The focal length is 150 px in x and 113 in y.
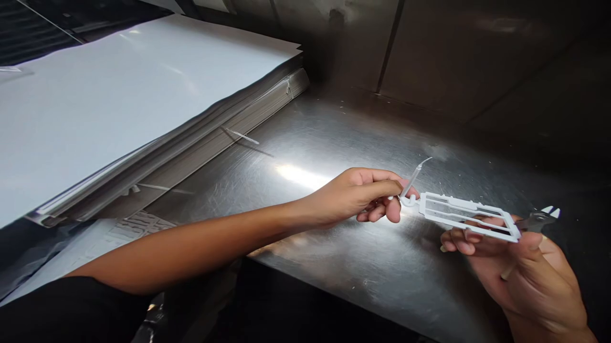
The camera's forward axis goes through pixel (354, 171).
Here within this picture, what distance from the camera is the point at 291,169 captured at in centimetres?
29.0

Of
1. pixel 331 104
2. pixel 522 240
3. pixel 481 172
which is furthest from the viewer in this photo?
pixel 331 104

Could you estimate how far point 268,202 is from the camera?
0.26 meters

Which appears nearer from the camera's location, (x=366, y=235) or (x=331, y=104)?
(x=366, y=235)

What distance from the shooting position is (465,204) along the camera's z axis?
0.17 m

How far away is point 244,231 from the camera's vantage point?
6.37 inches

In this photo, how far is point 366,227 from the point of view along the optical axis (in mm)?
253

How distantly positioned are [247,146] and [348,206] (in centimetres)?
29.1

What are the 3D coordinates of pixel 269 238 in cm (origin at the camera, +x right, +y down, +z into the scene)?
(-10.0, 10.4, 17.8)

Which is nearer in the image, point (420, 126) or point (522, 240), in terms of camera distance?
point (522, 240)

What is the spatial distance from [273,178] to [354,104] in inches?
11.87

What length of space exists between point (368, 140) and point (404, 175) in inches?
5.05

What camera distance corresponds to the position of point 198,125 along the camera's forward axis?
22.9 centimetres

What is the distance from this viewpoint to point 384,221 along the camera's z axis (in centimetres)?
26.2

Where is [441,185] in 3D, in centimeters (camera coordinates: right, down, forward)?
(17.3, 3.8, 30.4)

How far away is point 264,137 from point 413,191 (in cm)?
32.6

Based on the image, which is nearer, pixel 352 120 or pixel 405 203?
pixel 405 203

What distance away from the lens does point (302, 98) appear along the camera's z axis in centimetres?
39.0

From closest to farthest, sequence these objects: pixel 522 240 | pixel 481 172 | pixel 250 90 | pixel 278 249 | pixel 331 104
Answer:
pixel 522 240
pixel 278 249
pixel 250 90
pixel 481 172
pixel 331 104

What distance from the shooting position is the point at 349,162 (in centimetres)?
30.4

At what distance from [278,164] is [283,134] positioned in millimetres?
96

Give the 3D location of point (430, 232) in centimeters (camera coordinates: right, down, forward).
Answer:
(13.0, 14.0, 26.2)

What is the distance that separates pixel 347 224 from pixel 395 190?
142 mm
